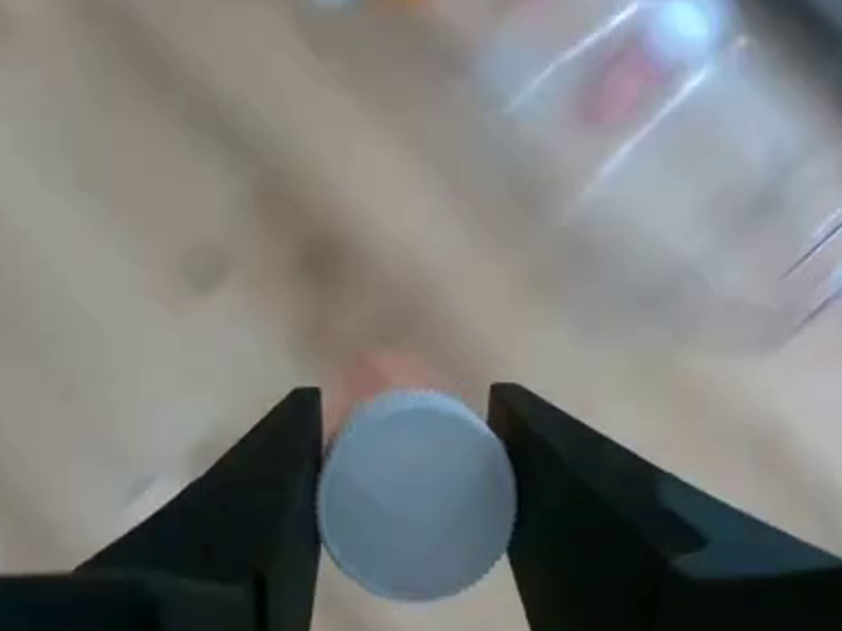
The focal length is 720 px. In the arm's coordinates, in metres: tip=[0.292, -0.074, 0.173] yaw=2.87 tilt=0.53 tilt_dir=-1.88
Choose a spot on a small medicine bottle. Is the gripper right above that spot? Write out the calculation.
Small medicine bottle: pixel (414, 493)
Where the gripper would land: (423, 428)
Offset right in the image ≈ -0.003 m
Offset up in the image ≈ -0.008 m
Image right, in the arm's axes = (cos(yaw), sin(yaw)) = (cos(2.87), sin(2.87)) = (-0.963, 0.268)
Image up, in the arm's axes = (-sin(yaw), cos(yaw)) = (-0.268, -0.963)
Move = offset right × image right + offset up × image up = -0.003 × (-0.963, 0.268) + (-0.008) × (-0.268, -0.963) = (0.005, 0.007) m
Target = tip + move = (0.292, -0.074) + (0.005, 0.007) = (0.297, -0.067) m
Distance to move = √(0.005² + 0.007²) = 0.009 m
Lined up (within 0.02 m)? 0.009 < 0.02, so yes
